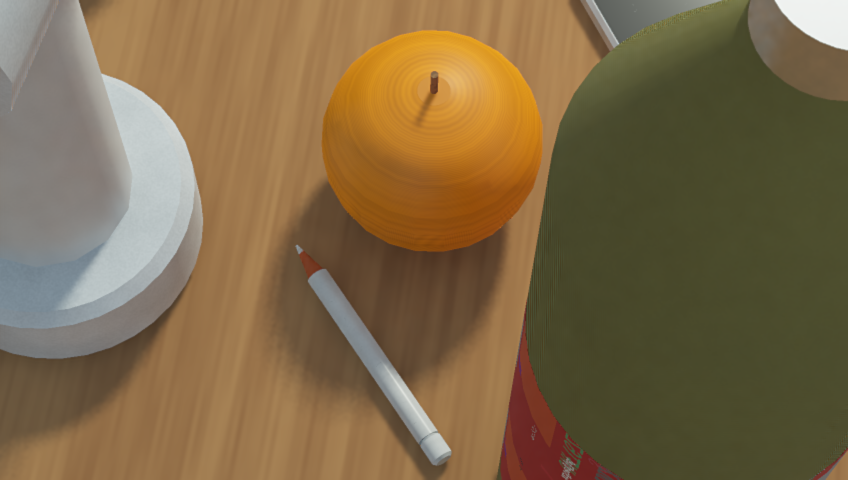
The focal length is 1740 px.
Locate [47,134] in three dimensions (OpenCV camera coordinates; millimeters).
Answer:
(-106, -30, 491)

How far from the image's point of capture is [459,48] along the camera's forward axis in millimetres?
562

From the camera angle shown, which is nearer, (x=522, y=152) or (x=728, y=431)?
(x=728, y=431)

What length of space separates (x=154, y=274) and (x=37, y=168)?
73mm

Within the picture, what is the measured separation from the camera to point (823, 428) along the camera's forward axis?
0.363 meters

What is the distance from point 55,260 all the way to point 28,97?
0.326ft

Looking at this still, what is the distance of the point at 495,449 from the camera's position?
572mm

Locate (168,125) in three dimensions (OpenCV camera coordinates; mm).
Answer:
(-86, -38, 584)

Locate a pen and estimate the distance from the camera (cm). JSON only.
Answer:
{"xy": [376, 361], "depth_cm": 57.7}

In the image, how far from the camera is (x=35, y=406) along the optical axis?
57.7 centimetres

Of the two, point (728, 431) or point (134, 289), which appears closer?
point (728, 431)

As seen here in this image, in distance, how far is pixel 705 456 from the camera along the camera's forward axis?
14.79 inches

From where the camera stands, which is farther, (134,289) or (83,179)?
(134,289)

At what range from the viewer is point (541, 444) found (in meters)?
0.439

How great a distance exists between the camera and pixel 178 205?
1.868 ft

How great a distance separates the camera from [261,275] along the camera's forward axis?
59.7 cm

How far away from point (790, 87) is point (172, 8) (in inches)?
15.24

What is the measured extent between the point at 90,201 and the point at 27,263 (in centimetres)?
3.8
